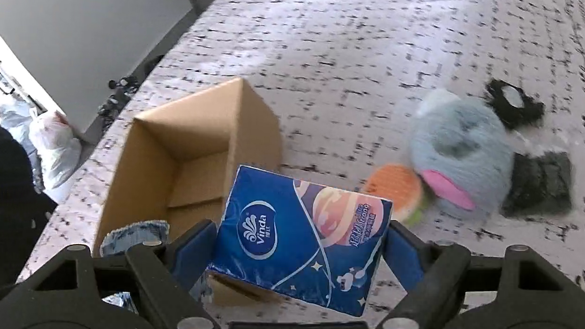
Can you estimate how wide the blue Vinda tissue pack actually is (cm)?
6.2 centimeters
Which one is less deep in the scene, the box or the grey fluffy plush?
the grey fluffy plush
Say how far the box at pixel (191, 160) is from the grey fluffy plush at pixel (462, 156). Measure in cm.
31.9 centimeters
